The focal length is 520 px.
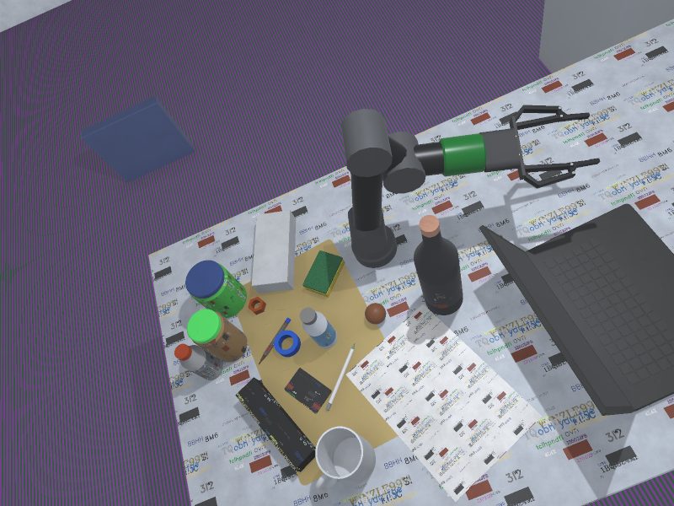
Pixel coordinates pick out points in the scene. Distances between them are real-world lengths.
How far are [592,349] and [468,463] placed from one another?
11.68 inches

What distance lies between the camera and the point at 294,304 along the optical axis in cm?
113.4

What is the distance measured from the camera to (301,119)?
7.479 ft

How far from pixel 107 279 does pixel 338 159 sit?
1063 millimetres

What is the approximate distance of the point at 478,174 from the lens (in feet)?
3.827

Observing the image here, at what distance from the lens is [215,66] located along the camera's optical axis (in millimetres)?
2586

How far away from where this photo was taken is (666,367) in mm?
888

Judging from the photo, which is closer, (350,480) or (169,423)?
(350,480)

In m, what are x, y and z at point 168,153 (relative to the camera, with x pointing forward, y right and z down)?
(2.304, -0.742, -0.438)

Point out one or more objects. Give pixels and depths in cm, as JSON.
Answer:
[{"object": "mug", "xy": [343, 458], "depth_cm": 96.2}, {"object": "card", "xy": [307, 390], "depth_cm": 103.9}, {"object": "jar", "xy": [216, 288], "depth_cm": 105.6}]

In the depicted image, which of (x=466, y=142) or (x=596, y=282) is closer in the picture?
(x=466, y=142)

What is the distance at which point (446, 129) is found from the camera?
1244 millimetres

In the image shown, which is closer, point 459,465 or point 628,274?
point 459,465

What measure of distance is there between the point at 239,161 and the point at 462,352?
1.538 meters

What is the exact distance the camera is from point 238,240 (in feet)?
4.099

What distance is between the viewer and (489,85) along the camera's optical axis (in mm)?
2105

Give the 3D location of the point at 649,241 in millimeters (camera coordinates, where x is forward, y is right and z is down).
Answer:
(992, 592, -22)

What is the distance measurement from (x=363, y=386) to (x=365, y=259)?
0.260 meters
